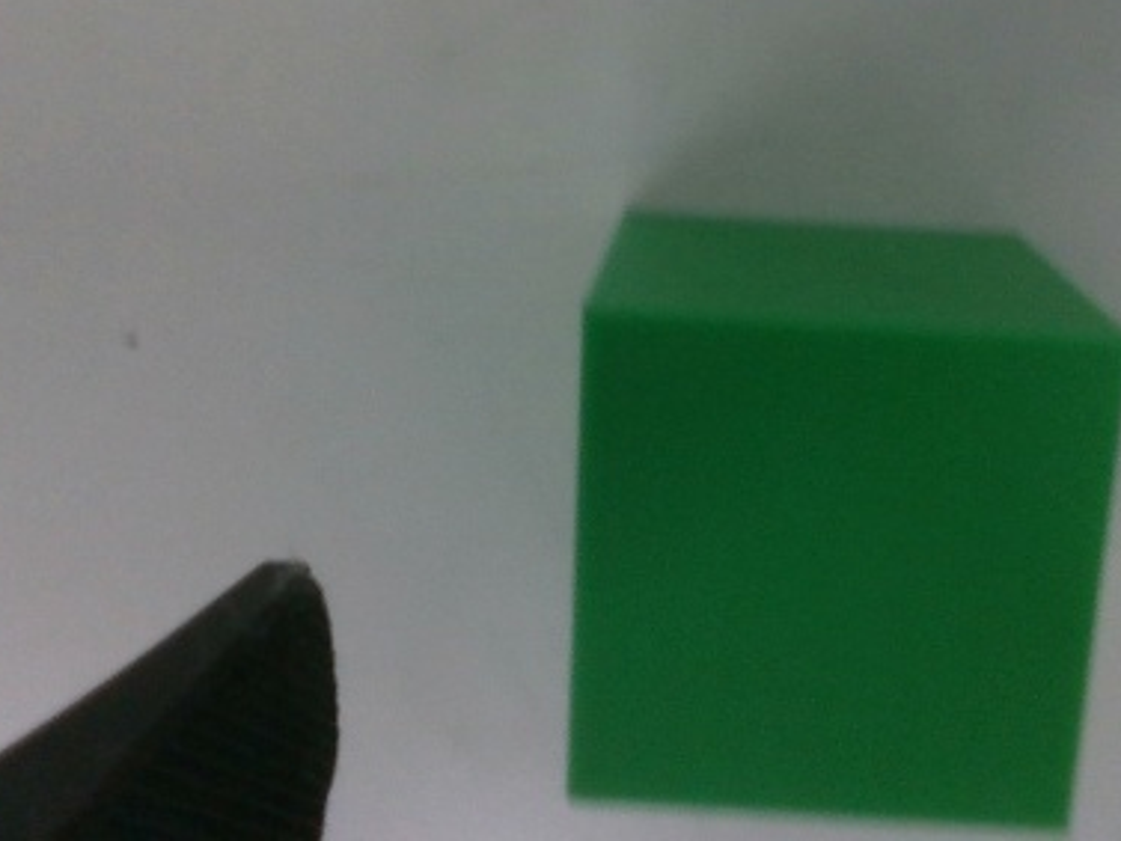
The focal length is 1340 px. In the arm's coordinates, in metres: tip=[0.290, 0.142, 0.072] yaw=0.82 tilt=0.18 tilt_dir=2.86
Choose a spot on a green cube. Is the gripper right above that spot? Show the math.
Green cube: at (848, 512)
Going straight down, the gripper lands at: (747, 632)
Offset right in the picture ≈ 0.010 m
Offset up in the picture ≈ 0.012 m
Picture right, in the arm's axes = (cos(yaw), sin(yaw)) = (cos(0.82), sin(0.82)) = (0.682, 0.731)
Picture up, in the arm's axes = (-sin(yaw), cos(yaw)) = (-0.731, 0.682)
Move = offset right × picture right + offset up × picture up = 0.010 × (0.682, 0.731) + 0.012 × (-0.731, 0.682) = (-0.002, 0.015) m
New position = tip + move = (0.290, 0.142) + (-0.002, 0.015) = (0.288, 0.157) m
Length of the move = √((-0.002)² + 0.015²) = 0.015 m
Lined up (within 0.02 m)? 0.015 < 0.02, so yes
